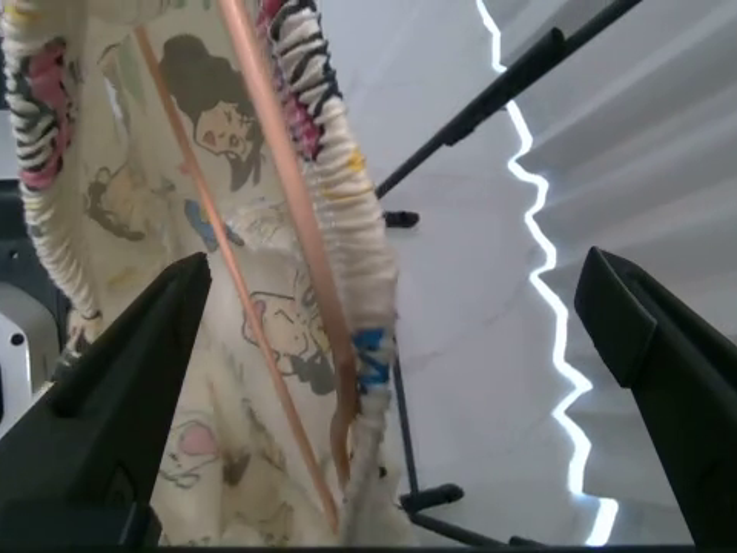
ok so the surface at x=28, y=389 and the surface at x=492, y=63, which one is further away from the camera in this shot the surface at x=492, y=63
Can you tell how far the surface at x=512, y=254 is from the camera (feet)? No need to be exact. 5 feet
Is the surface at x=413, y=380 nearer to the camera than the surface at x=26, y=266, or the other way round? the surface at x=26, y=266
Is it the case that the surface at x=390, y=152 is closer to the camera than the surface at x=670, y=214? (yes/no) no
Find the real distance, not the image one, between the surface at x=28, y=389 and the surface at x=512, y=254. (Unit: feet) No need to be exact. 4 feet
